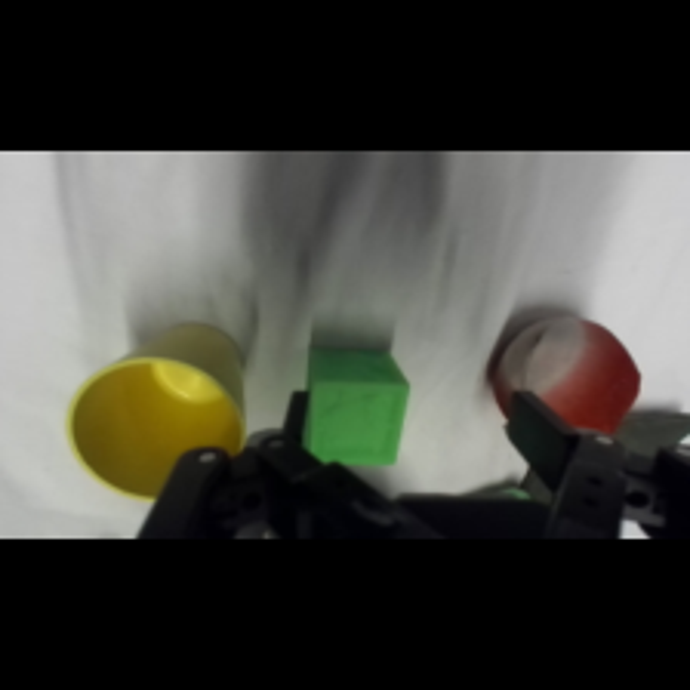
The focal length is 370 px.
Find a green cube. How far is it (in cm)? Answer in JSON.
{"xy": [358, 401], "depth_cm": 21.4}
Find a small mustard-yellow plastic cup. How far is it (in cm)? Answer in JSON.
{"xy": [180, 392], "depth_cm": 25.0}
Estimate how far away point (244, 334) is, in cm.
24.1
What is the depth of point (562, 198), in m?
0.233
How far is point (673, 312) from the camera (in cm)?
27.1
